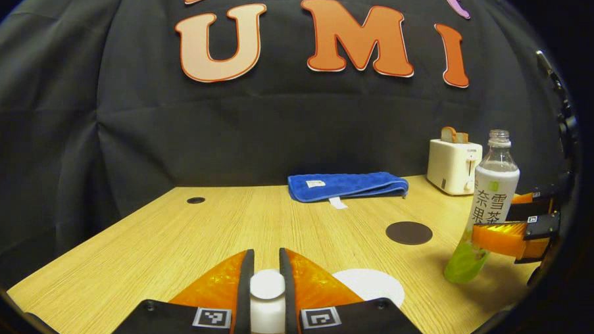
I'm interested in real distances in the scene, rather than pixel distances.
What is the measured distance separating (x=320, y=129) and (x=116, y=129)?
69.4 centimetres

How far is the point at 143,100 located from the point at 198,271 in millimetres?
633

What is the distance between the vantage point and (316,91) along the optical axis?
1.960 ft

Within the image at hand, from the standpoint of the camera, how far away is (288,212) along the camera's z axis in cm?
51.0

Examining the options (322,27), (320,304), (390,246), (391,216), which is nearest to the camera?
(320,304)

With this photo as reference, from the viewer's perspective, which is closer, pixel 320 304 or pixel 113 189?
pixel 320 304

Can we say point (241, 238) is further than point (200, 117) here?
No

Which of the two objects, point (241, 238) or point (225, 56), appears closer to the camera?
point (241, 238)

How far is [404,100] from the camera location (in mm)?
583

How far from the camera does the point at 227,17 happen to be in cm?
49.4

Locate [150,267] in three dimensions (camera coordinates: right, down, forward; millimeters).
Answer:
(-221, 186, 237)

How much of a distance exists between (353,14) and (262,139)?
0.580 metres

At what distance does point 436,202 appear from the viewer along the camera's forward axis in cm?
46.2

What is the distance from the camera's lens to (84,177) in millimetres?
401

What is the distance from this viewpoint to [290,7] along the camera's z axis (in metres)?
0.497

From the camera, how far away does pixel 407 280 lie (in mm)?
225

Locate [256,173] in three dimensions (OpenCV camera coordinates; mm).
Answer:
(-134, 26, 685)

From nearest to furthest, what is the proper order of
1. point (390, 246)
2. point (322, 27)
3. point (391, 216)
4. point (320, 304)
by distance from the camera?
1. point (320, 304)
2. point (390, 246)
3. point (391, 216)
4. point (322, 27)

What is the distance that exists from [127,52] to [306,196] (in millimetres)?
830

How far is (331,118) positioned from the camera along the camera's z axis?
0.626 metres

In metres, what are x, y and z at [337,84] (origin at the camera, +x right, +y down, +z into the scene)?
(0.132, -0.281, 0.589)

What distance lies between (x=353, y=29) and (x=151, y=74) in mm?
686

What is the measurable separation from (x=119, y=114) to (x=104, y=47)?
0.330 meters
